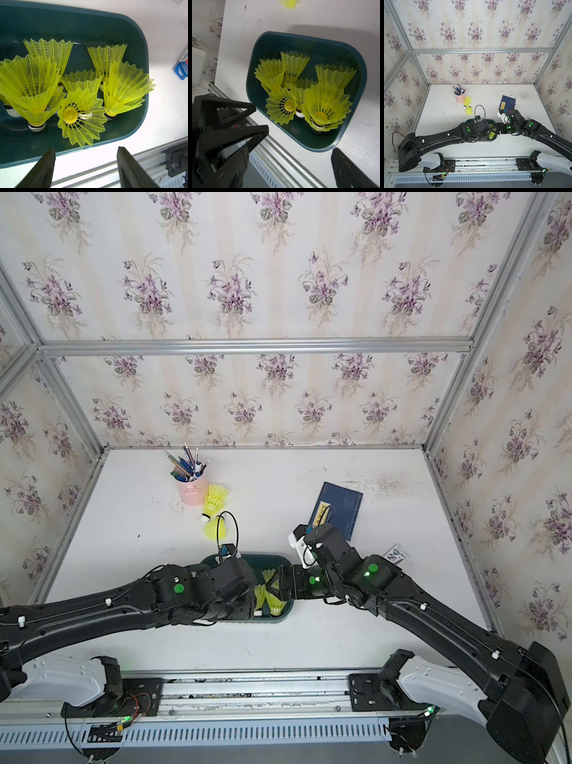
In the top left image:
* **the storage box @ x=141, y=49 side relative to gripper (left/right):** right
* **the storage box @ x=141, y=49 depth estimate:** 15.7 cm
